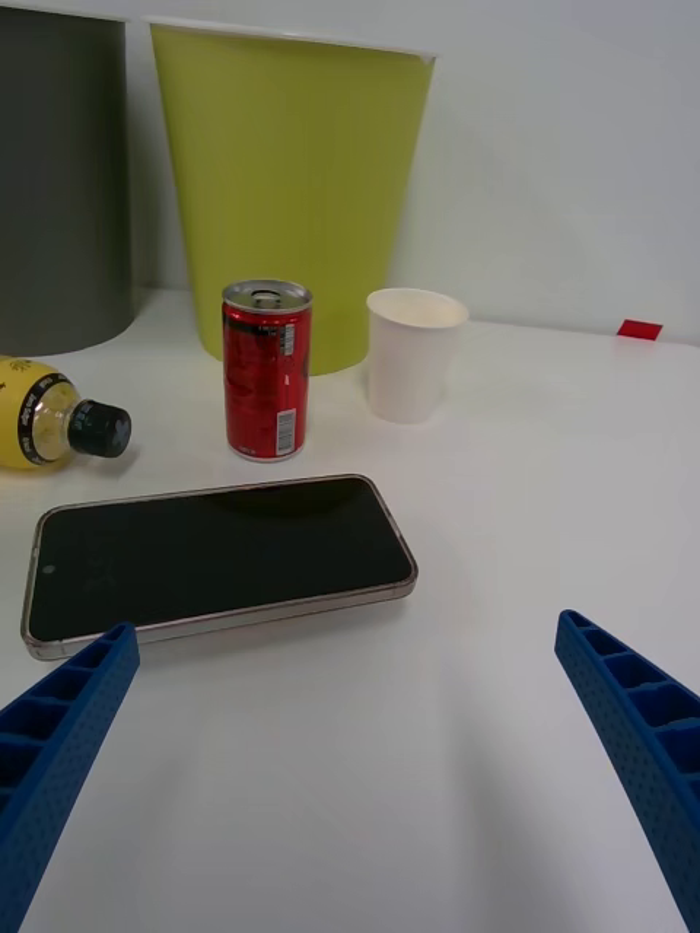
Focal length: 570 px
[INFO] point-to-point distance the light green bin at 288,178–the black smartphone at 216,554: 0.260 m
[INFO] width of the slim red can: 0.050 m
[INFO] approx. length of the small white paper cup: 0.100 m
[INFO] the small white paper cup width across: 0.063 m
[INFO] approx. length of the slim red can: 0.111 m
